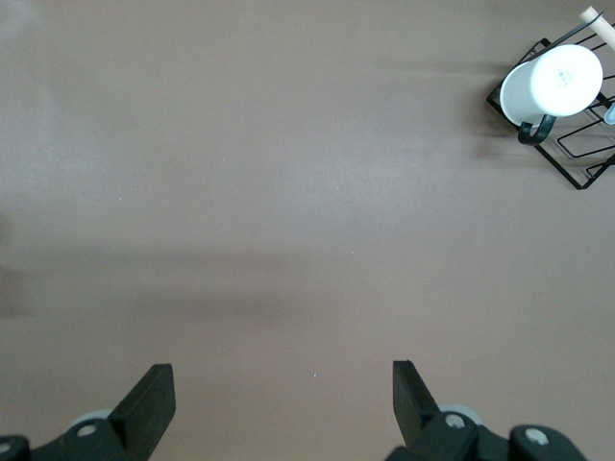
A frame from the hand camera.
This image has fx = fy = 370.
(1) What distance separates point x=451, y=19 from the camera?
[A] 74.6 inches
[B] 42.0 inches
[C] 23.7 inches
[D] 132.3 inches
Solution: [C] 23.7 inches
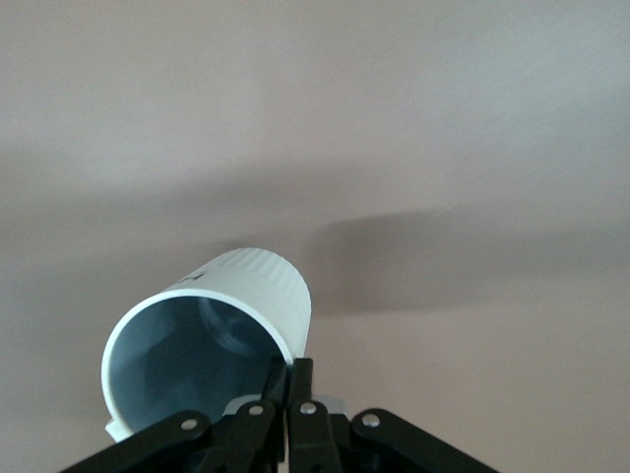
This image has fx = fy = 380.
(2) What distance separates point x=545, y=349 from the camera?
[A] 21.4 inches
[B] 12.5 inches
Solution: [B] 12.5 inches
